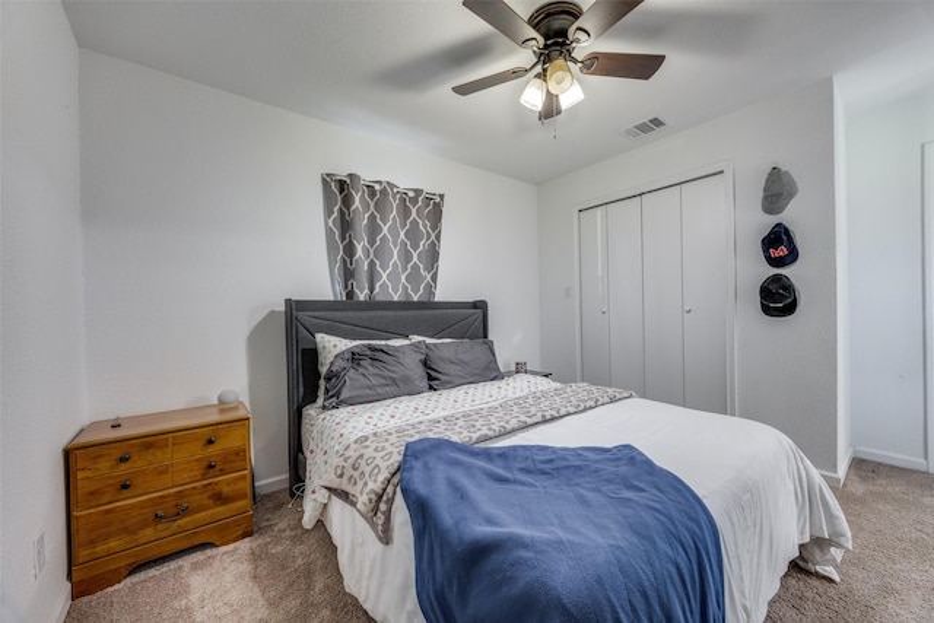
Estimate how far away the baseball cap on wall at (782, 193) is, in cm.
251.2
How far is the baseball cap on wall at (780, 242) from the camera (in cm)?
248.0
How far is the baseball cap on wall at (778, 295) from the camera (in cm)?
250.6
